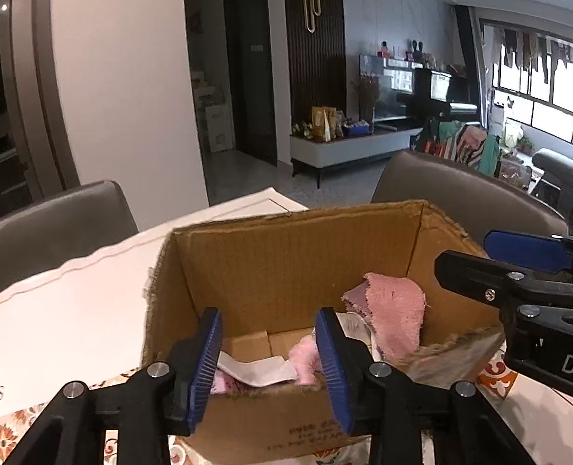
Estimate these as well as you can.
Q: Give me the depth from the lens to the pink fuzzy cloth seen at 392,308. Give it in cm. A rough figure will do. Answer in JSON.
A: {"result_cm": 24}
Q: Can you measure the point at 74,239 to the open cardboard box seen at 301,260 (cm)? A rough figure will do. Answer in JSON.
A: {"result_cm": 46}
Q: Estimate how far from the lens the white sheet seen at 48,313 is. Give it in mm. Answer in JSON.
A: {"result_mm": 326}
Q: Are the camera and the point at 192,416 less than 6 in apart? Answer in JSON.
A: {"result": true}
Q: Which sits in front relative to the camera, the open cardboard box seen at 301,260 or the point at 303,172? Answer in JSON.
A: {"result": "open cardboard box seen at 301,260"}
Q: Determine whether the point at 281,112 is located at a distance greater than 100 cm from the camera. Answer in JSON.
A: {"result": true}
